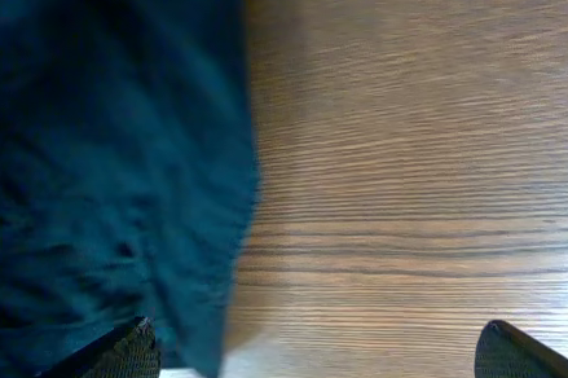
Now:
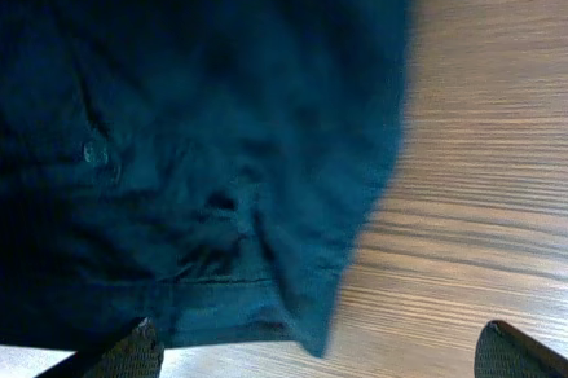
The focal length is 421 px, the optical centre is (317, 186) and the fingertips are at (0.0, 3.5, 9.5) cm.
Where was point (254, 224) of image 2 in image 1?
[149, 268]
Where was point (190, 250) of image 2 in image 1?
[108, 296]
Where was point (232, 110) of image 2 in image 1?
[120, 172]
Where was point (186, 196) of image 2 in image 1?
[97, 248]
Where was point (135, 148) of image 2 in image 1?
[48, 210]
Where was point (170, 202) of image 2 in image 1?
[87, 253]
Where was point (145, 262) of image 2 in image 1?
[75, 307]
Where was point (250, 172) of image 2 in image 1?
[139, 223]
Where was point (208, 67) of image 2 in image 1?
[97, 138]
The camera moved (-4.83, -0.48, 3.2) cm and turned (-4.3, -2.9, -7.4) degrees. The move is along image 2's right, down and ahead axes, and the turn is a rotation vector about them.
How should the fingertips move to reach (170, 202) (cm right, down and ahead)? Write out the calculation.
In image 1: (87, 253)
Lens distortion: small
Corrected for the turn = (87, 253) rotated by (4.3, 2.9, 7.4) degrees = (111, 192)
Shift in x = 111 - 170 = -59 px
Pixels from centre = 111 - 317 = -206 px
Depth = (focal length · move right - pixels from centre · move ahead) / shift = (421 · (-4.83) - (-206) · 3.2) / (-59) = (-2033.43 - (-659.2)) / (-59) = -1374.23 / (-59) = 23.3 cm
Right of the camera = (x - centre x) · depth / focal length = (170 - 317) · 23.3 / 421 = -8.1 cm
Down from the camera = (y - centre y) · depth / focal length = (202 - 186) · 23.3 / 421 = 0.9 cm
From the fingertips = (right, down, depth) - fingertips = (-8.1, 0.9, 23.3) - (0.0, 3.5, 9.5) = (-8.1, -2.6, 13.8) cm
Between the fingers? no
